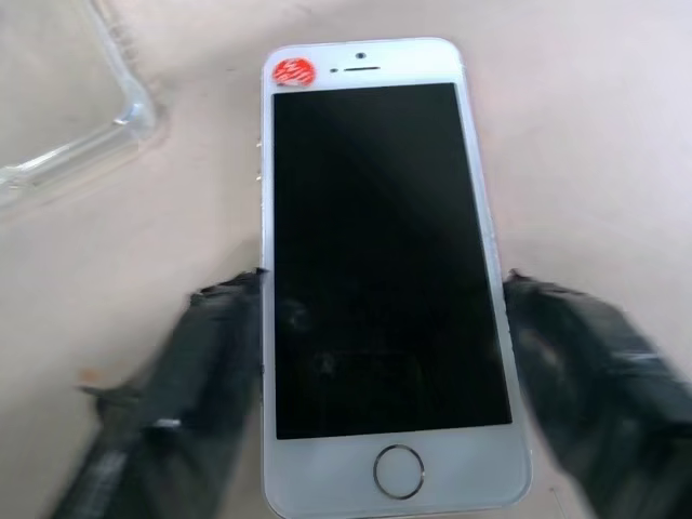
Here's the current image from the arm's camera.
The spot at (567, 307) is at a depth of 75 mm.
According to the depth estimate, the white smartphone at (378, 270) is 101 mm from the camera.
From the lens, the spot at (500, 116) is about 122 mm away.
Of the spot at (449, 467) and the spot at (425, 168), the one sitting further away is the spot at (425, 168).
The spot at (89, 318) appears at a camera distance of 105 mm.
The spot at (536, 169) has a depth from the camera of 116 mm.
